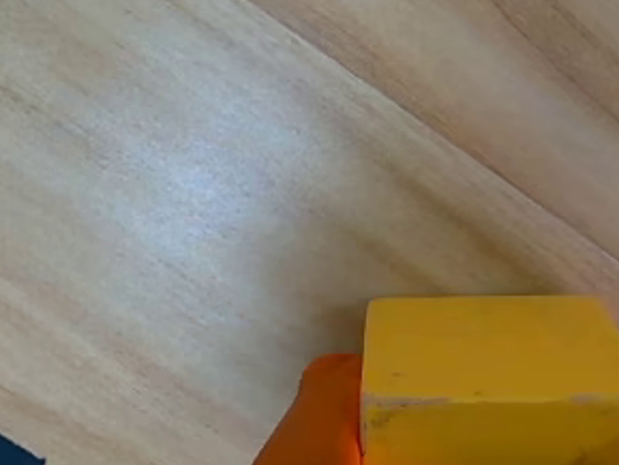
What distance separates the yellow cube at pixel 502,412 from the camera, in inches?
4.5 inches
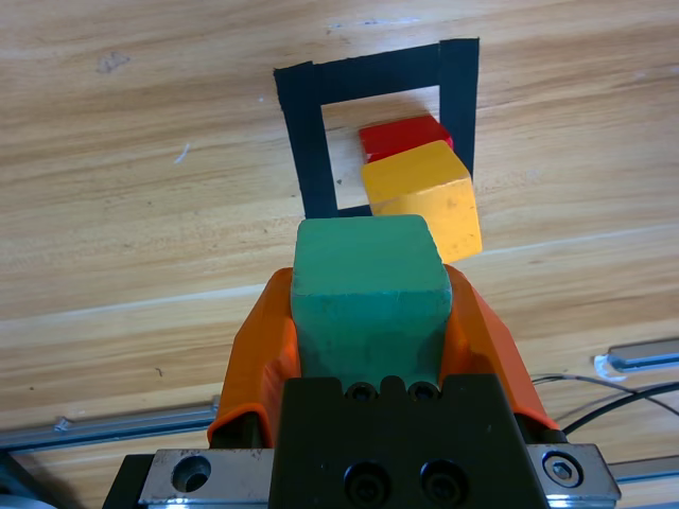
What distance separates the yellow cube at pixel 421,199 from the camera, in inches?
6.4 inches
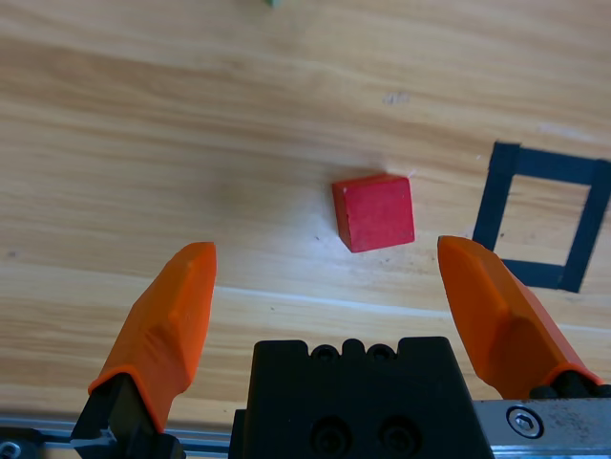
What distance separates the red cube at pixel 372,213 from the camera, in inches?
8.7 inches
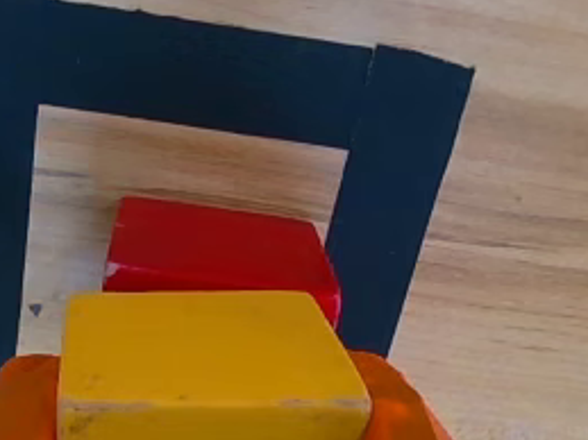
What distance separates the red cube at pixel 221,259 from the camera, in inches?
6.2 inches
